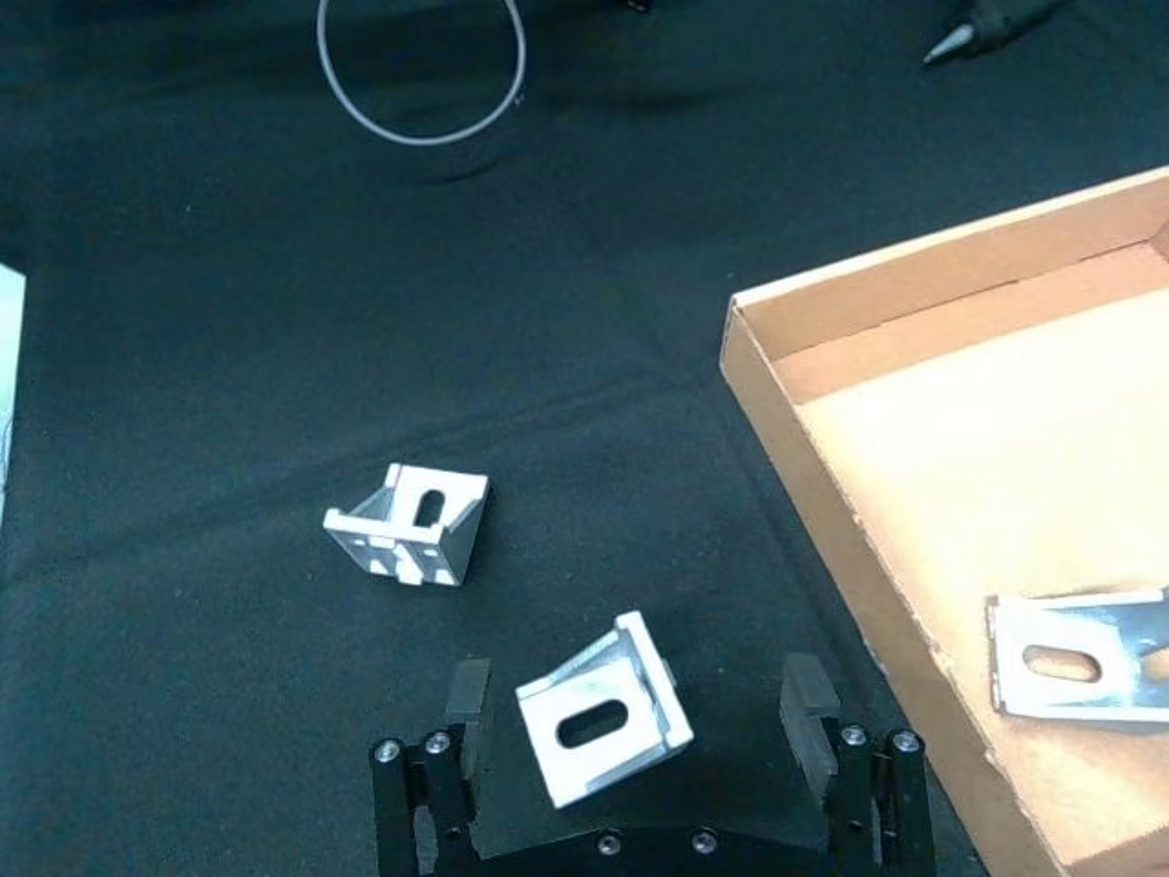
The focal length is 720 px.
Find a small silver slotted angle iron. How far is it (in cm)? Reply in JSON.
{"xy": [603, 735], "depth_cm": 21.5}
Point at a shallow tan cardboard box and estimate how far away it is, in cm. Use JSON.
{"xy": [877, 603], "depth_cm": 20.9}
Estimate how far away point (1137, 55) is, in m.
0.36
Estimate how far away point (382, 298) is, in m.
0.30
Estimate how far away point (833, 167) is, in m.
0.33
